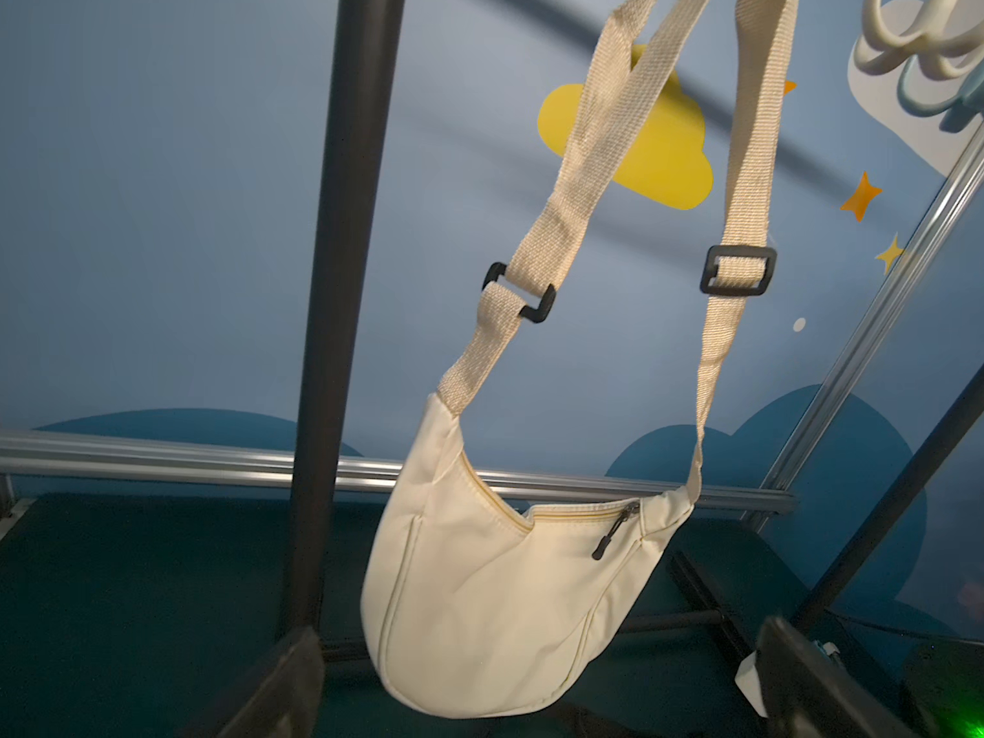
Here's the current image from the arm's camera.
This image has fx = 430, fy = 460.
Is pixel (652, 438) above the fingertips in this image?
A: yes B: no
A: yes
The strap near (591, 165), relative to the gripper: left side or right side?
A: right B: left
A: right
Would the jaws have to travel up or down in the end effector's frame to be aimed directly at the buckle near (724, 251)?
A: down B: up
B: up
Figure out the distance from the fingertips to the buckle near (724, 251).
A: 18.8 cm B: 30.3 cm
A: 18.8 cm
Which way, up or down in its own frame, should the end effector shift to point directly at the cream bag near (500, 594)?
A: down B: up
A: down
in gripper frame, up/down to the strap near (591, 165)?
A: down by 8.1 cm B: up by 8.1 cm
B: up by 8.1 cm
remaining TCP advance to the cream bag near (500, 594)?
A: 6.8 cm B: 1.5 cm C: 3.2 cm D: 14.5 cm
D: 14.5 cm
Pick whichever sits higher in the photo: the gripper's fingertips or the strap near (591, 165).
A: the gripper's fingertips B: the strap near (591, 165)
B: the strap near (591, 165)
